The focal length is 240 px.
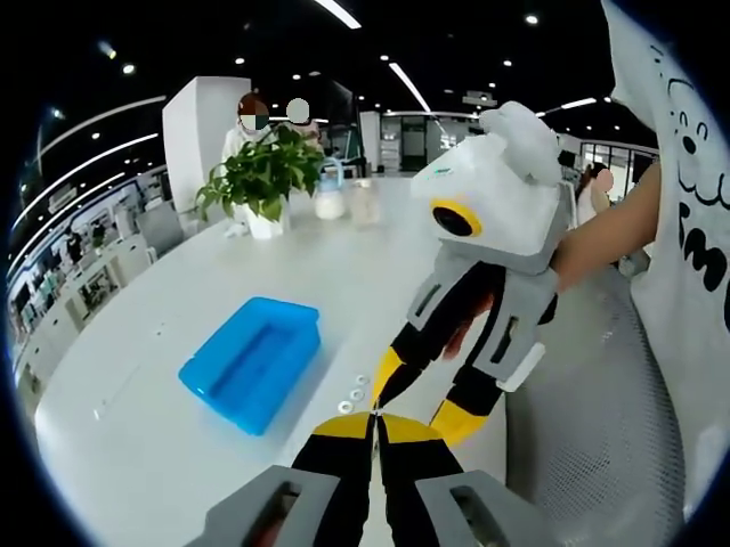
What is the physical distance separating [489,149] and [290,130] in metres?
0.670

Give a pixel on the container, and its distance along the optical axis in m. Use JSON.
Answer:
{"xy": [252, 365], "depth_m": 0.282}

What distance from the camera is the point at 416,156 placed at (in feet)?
15.898

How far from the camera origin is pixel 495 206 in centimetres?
9.0

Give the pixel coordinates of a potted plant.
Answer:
(260, 184)

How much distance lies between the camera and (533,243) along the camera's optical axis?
0.296 ft

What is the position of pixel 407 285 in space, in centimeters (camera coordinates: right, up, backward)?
(5.3, 1.5, -42.5)

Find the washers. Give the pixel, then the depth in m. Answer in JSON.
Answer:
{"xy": [356, 393], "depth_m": 0.253}

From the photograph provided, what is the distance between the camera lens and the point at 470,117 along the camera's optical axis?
4.214m

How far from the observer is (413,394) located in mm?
248

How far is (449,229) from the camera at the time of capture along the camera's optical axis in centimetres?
11.6

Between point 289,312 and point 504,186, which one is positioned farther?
point 289,312

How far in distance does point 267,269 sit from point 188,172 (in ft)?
9.272

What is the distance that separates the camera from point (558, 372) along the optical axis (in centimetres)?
21.9

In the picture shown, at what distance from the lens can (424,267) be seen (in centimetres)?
47.4

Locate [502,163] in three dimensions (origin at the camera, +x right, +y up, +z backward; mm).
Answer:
(58, 61, -89)

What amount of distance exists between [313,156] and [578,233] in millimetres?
689

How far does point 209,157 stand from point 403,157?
4211 mm

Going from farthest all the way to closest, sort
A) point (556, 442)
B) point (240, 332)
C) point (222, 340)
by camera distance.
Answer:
point (240, 332) > point (222, 340) > point (556, 442)

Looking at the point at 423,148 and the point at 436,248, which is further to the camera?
the point at 423,148
